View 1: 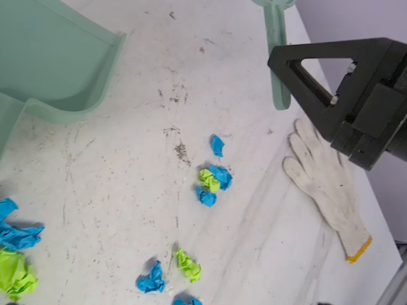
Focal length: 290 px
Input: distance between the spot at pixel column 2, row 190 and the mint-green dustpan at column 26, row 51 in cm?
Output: 12.5 centimeters
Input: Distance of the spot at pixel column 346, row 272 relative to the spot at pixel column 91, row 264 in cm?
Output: 38.3 centimeters
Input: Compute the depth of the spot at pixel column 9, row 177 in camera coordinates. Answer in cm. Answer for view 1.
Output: 22.9 centimeters
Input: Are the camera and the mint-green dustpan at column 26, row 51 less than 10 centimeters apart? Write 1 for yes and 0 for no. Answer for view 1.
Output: 0
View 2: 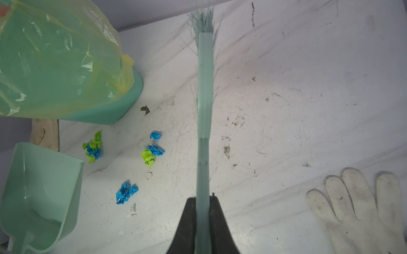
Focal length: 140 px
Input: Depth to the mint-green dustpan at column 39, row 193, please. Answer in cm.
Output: 25.0 centimeters
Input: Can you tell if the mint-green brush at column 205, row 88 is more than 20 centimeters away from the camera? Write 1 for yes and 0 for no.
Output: 0
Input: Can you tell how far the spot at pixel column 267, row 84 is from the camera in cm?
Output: 32.7 centimeters
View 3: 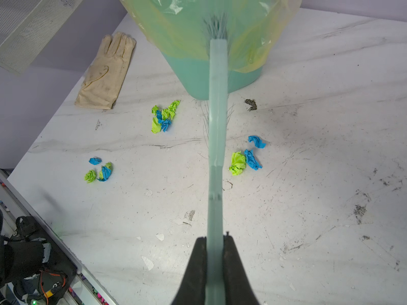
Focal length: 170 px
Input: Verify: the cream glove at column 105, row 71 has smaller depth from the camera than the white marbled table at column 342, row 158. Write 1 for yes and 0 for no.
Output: 0
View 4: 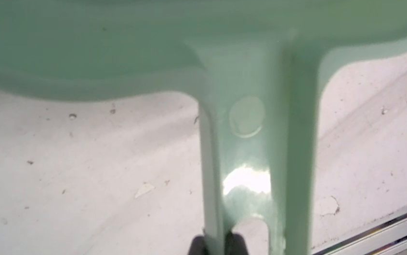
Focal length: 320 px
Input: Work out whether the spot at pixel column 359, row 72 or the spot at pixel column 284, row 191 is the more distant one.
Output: The spot at pixel column 359, row 72
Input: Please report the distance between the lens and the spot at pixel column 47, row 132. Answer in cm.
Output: 11.7 centimeters
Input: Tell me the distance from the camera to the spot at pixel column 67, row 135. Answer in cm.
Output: 11.9 centimeters
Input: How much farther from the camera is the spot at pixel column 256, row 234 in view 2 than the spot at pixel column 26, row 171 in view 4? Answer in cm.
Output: 16.0 centimeters
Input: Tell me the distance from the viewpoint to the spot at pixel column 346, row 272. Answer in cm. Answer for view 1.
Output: 45.8 centimeters
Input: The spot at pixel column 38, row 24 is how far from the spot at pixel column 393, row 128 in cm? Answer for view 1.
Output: 30.4 centimeters
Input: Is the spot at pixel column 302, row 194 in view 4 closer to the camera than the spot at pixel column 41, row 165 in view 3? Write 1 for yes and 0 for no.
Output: 1
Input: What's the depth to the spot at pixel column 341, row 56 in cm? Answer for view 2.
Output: 29.4 centimeters
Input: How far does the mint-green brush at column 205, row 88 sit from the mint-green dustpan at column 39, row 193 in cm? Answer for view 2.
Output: 35.2 centimeters
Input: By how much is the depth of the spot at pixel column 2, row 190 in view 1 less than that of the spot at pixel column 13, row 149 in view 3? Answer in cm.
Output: 31.5 centimeters
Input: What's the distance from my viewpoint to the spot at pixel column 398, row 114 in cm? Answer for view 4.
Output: 15.6 centimeters
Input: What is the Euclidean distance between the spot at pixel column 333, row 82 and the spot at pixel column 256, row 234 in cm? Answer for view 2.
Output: 32.6 centimeters
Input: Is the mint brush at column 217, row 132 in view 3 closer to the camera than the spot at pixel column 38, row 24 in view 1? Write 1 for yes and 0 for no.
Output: 1
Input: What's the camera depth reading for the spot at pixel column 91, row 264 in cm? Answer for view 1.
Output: 25.2 centimeters
